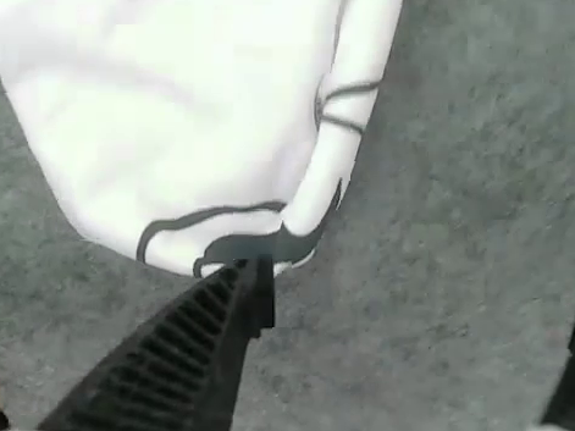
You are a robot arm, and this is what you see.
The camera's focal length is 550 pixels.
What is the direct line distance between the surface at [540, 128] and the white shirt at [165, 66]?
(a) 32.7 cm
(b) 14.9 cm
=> b
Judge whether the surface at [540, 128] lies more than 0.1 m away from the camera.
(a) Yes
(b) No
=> a
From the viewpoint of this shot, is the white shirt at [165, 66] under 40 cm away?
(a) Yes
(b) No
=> a
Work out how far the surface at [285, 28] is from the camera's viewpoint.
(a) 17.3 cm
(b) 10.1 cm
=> a
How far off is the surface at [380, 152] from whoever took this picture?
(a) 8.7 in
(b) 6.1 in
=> a
